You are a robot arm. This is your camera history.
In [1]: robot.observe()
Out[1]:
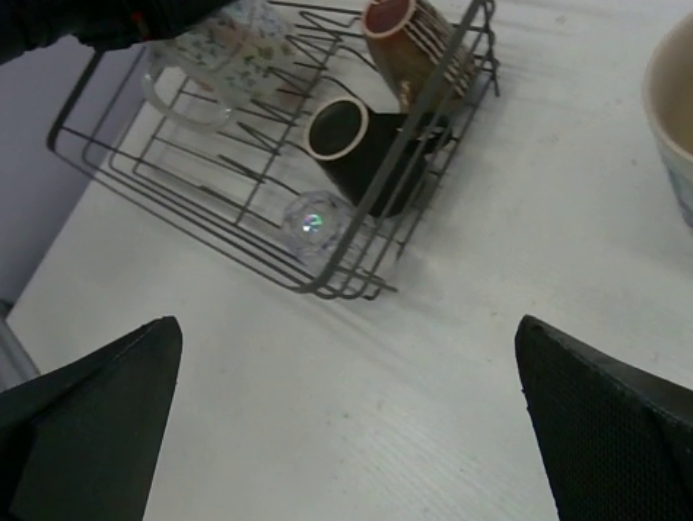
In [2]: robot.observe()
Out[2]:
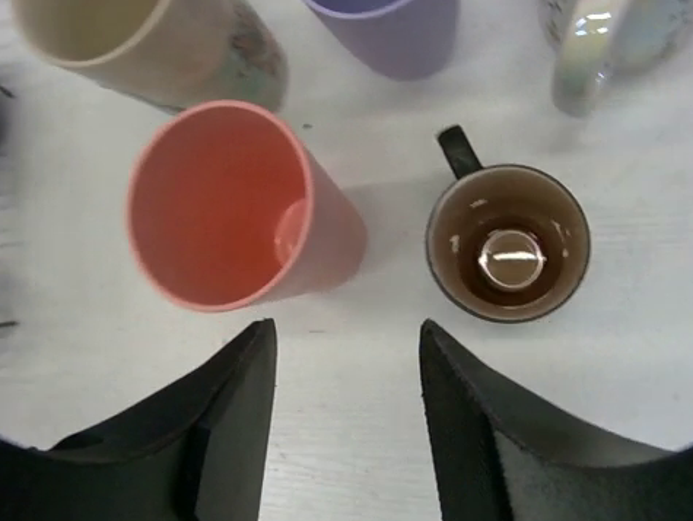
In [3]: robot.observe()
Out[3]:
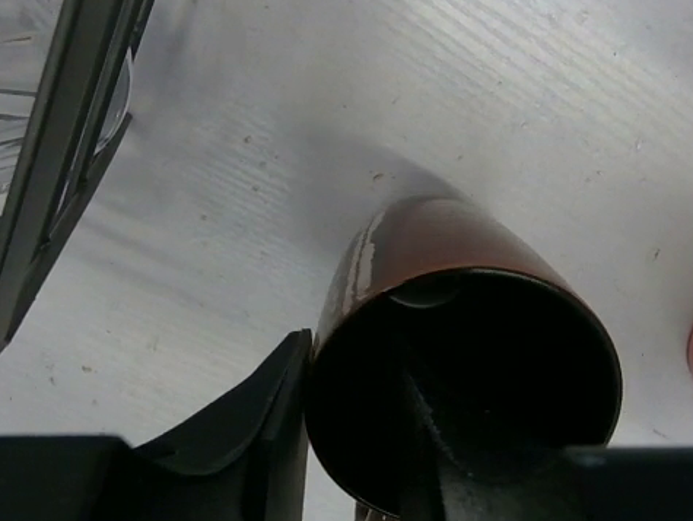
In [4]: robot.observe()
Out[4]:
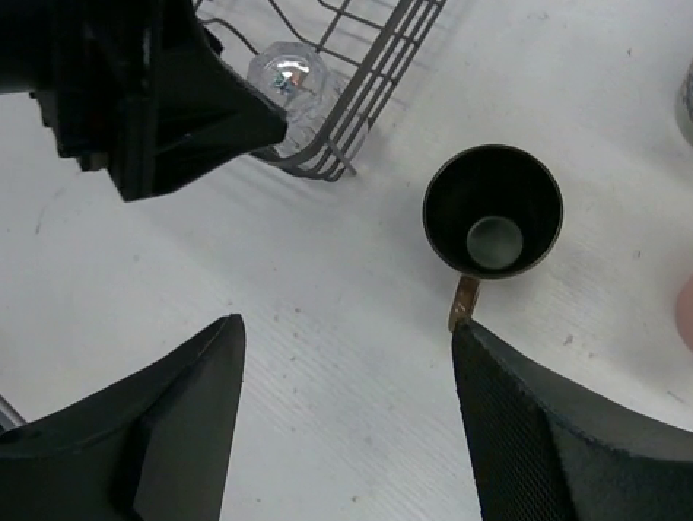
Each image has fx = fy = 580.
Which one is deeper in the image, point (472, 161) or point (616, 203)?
point (616, 203)
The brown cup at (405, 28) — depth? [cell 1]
370 millimetres
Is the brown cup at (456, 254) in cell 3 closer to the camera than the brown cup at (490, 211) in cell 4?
yes
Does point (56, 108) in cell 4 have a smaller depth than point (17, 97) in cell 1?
yes
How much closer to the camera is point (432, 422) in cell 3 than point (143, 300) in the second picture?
300 millimetres
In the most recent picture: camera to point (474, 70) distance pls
376 millimetres
